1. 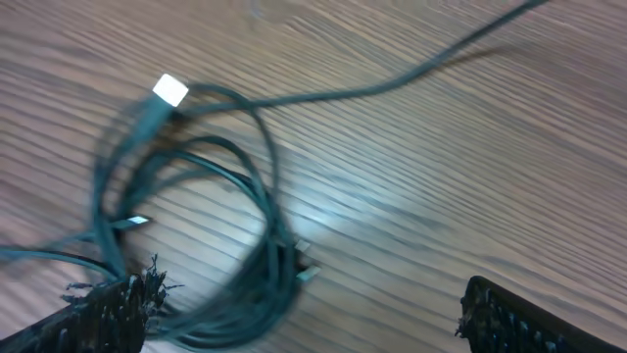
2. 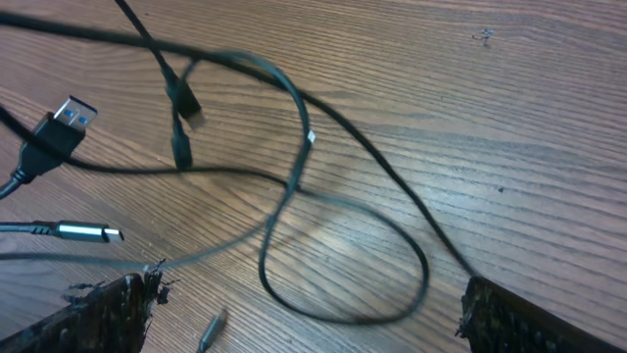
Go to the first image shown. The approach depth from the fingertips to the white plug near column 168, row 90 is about 150 millimeters.
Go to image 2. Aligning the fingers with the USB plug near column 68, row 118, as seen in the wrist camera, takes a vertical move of 37 millimeters up.
